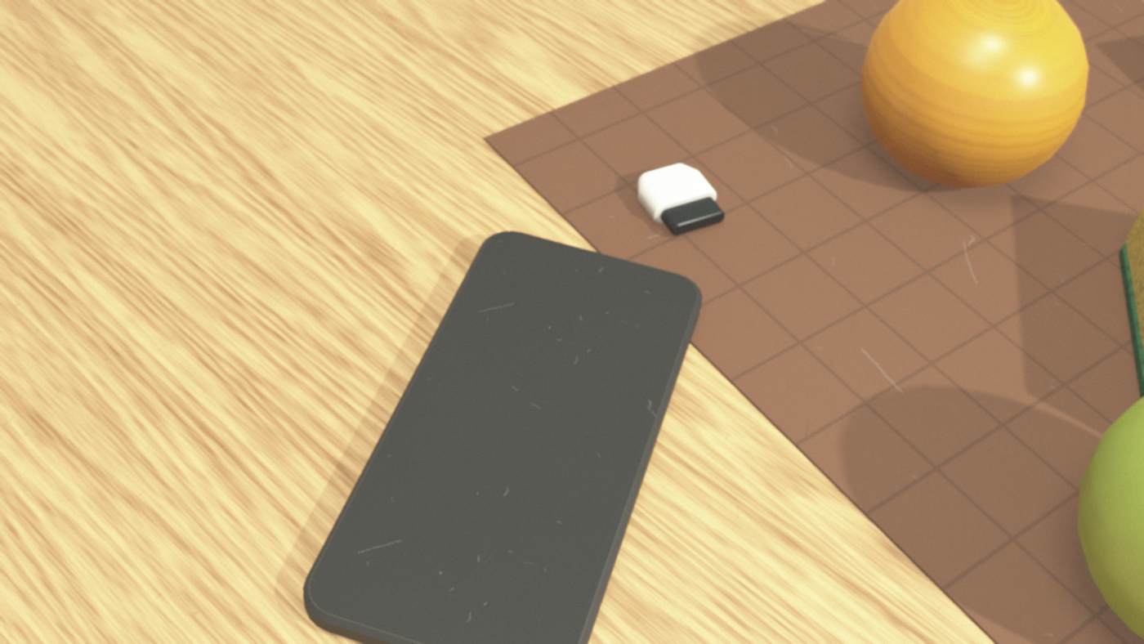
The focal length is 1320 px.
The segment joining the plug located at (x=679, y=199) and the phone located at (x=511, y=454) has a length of 5.0 inches.
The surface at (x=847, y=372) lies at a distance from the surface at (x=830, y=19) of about 7.9 inches.
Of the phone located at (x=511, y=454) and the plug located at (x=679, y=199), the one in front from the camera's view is the phone.
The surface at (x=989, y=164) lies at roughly 18.1 inches from the camera.
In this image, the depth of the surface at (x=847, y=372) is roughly 16.8 inches.
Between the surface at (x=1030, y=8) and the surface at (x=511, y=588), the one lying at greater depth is the surface at (x=1030, y=8).
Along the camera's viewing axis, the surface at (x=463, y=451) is 15.2 inches out.
